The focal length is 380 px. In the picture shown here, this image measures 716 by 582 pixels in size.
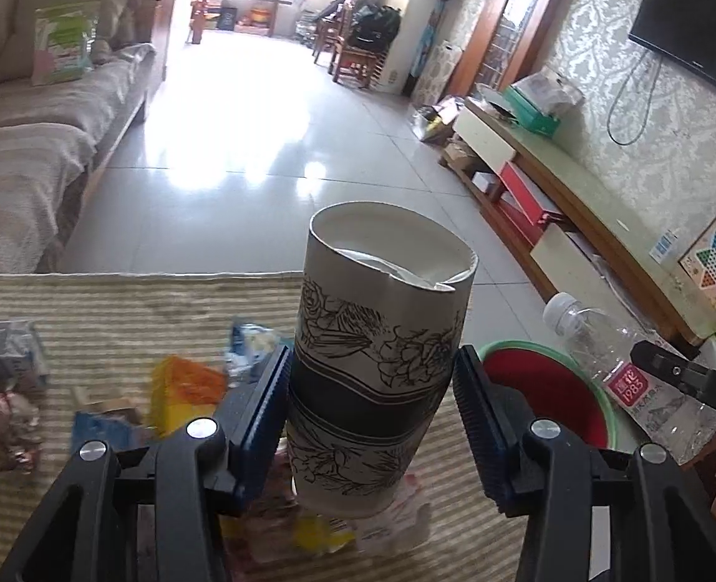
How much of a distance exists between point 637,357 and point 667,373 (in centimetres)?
2.5

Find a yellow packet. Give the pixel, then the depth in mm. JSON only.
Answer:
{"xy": [184, 391], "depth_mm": 247}

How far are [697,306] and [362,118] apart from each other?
6.675 ft

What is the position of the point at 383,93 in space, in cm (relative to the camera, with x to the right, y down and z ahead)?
(19.0, -156.3, 275.5)

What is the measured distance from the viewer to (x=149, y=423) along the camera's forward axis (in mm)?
232

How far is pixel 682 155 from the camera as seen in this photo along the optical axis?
3.347 ft

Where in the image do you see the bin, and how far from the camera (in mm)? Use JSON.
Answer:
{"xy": [549, 391], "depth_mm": 517}

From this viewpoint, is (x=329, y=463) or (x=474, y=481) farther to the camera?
(x=474, y=481)

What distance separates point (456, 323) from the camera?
3.71 inches

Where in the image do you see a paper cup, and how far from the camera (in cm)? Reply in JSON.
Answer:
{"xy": [381, 341], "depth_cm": 8.8}

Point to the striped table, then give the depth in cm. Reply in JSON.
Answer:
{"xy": [113, 304], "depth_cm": 32.6}

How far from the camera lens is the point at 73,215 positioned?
63.9 cm

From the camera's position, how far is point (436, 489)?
0.296 meters

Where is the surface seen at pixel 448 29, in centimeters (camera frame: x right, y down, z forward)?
(67.1, -197.3, 236.1)

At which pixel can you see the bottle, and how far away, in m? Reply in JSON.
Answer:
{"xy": [624, 372], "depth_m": 0.208}

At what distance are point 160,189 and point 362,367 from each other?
133.2cm

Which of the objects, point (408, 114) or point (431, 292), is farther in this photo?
point (408, 114)

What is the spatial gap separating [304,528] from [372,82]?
10.135ft

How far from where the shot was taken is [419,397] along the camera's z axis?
97 mm

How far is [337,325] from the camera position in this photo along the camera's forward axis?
0.295 feet

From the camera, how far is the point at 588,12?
127.3 centimetres

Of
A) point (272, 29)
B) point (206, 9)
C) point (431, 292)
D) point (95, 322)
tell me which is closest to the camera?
point (431, 292)
